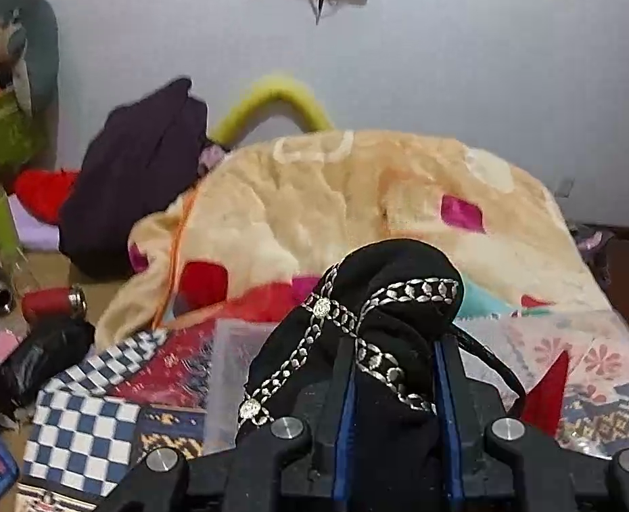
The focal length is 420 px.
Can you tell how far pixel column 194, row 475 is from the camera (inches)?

3.0 inches.

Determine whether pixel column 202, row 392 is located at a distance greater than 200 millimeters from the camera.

Yes.

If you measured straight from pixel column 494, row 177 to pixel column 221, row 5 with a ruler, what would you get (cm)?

108.9 centimeters.

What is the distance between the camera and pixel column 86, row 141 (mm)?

1466 millimeters.

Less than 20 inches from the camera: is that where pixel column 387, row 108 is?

No.

